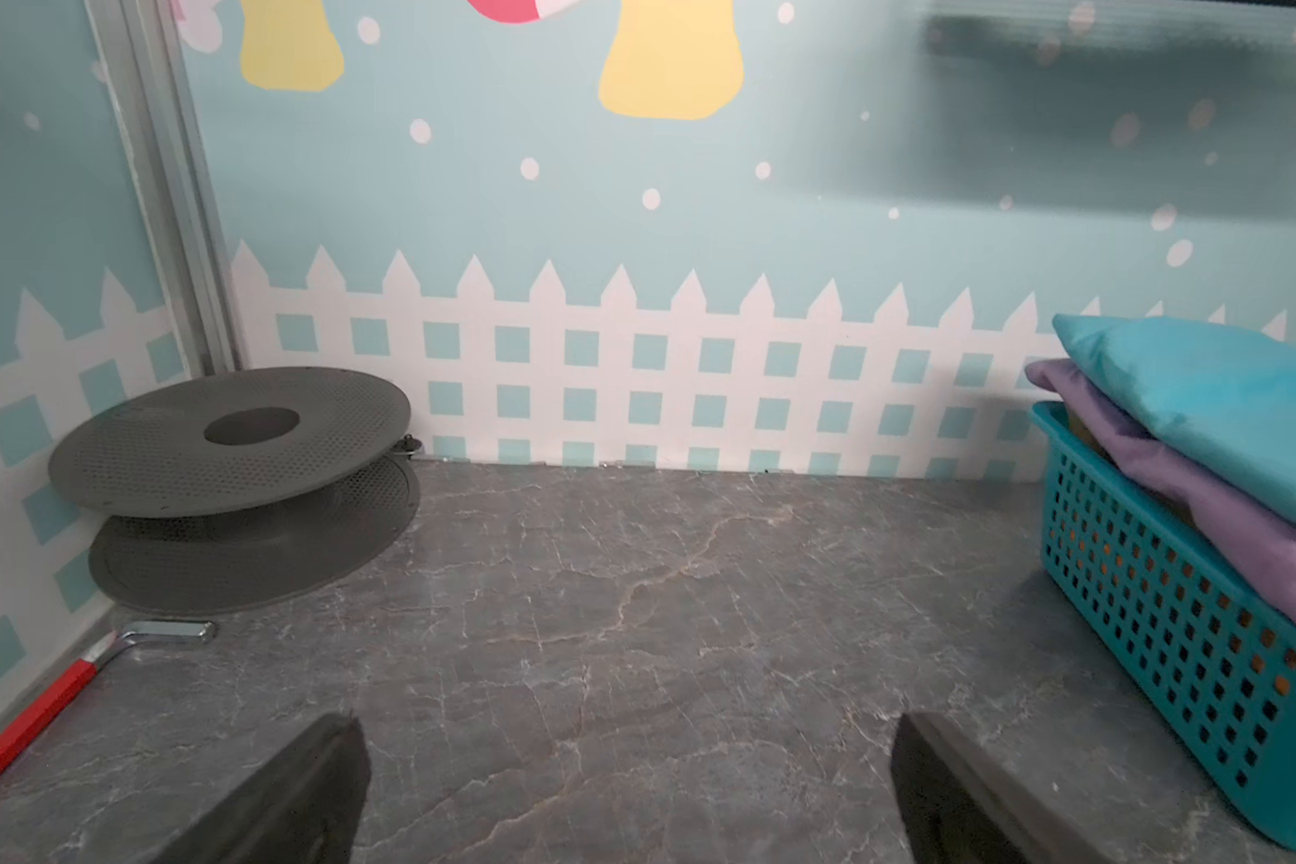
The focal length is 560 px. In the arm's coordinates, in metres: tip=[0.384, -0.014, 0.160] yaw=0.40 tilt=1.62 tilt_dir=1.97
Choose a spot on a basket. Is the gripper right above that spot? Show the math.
Basket: pixel (1159, 632)
Going straight down, the gripper lands: below the image
Offset right in the image: about 0.290 m
Offset up in the image: about 0.161 m
Image right, in the arm's axes = (cos(yaw), sin(yaw)) = (cos(0.40), sin(0.40)) = (0.921, 0.389)
Image up, in the arm's axes = (-sin(yaw), cos(yaw)) = (-0.389, 0.921)
Move = offset right * image right + offset up * image up = 0.290 * (0.921, 0.389) + 0.161 * (-0.389, 0.921) = (0.204, 0.261) m
Target = tip + move = (0.384, -0.014) + (0.204, 0.261) = (0.588, 0.247) m
Length of the move = sqrt(0.204^2 + 0.261^2) = 0.331 m
Lined up (within 0.02 m)? 0.331 >= 0.02, so no
